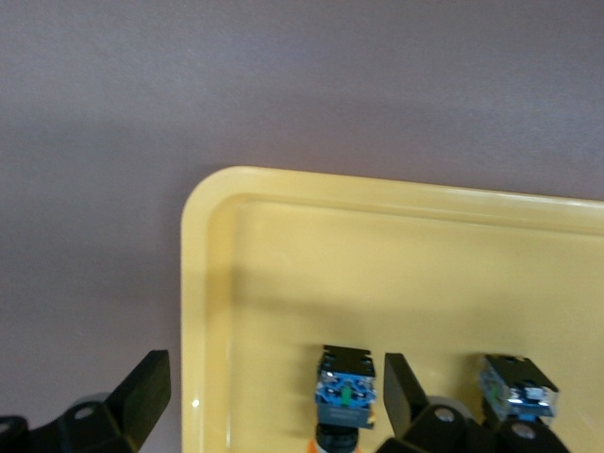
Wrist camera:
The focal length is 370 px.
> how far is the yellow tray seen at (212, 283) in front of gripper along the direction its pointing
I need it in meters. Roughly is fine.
Approx. 0.06 meters
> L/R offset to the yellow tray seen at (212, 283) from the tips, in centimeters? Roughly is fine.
Left 4 centimeters
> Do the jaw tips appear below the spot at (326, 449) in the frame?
No
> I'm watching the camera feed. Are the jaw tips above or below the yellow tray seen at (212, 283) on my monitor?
Below
